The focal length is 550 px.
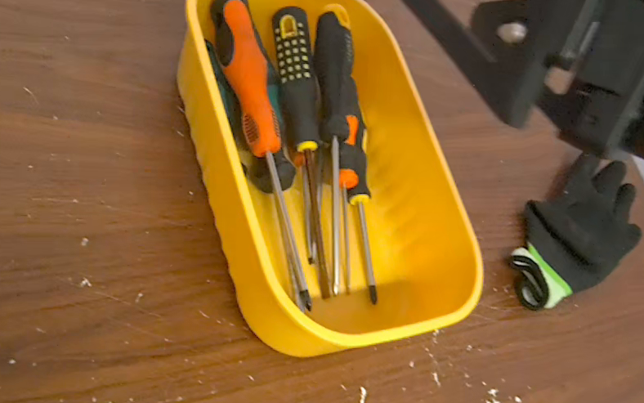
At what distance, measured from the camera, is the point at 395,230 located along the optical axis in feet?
1.378

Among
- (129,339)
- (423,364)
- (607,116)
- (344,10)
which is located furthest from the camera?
(344,10)

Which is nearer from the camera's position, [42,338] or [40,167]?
[42,338]

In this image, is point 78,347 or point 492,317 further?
point 492,317

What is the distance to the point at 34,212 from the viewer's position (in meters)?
0.299

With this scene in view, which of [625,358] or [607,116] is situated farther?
[625,358]

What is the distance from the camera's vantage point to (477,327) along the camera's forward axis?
43.6cm

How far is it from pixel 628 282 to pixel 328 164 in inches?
14.37

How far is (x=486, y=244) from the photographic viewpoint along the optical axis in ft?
1.593

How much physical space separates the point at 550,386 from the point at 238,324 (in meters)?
0.274

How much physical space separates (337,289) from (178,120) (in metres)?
0.153

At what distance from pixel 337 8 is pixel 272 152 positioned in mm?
127

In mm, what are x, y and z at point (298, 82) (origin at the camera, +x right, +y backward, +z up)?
(-17, -382, 72)

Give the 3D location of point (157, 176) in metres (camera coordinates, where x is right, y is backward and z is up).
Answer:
(-0.106, -0.349, 0.012)

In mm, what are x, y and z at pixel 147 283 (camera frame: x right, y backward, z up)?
(-102, -313, -46)

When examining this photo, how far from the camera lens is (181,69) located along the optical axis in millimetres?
367

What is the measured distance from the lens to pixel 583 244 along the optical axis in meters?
0.518

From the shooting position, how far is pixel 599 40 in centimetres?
19.5

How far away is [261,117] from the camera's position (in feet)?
1.176

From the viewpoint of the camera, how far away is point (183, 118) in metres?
0.380

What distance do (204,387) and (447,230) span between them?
0.631 feet

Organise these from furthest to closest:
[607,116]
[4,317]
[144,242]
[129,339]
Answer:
[144,242] → [129,339] → [4,317] → [607,116]

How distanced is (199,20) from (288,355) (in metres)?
0.206
